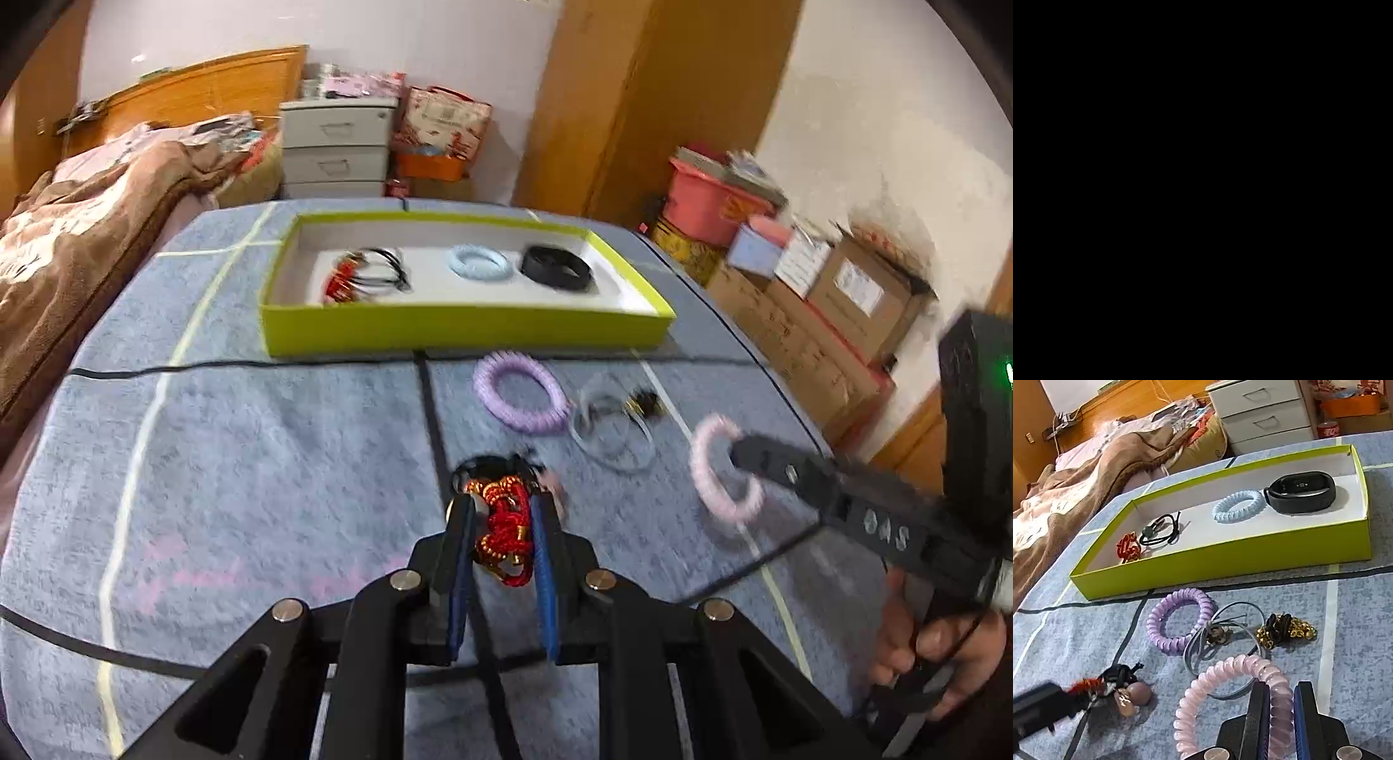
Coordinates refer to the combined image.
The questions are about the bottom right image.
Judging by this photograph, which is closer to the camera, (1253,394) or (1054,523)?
(1054,523)

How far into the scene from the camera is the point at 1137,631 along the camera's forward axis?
0.812ft

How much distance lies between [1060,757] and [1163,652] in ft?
0.352

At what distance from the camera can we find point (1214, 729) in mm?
153

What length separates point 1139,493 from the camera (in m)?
0.540

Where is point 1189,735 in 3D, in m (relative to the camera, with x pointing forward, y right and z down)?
(0.120, -0.008, 0.066)

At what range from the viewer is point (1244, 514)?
30.1 cm

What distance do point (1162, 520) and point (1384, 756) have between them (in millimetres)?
323

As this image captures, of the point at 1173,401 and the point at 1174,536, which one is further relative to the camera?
the point at 1173,401

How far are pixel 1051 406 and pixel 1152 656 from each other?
271.8 cm

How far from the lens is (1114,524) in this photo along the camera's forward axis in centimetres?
38.1

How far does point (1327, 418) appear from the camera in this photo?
1374mm

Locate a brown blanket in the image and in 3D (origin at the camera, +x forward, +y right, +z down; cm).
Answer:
[1018, 553], at (83.7, -54.4, -6.4)

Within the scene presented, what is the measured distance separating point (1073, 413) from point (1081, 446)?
361mm

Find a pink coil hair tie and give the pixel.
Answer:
(1223,679)

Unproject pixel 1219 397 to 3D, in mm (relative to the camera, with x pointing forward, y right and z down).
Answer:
(1280, 35, -755)

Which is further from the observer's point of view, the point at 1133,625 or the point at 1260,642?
the point at 1133,625

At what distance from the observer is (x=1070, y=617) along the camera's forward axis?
0.314 meters

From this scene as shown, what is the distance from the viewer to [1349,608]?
173 mm
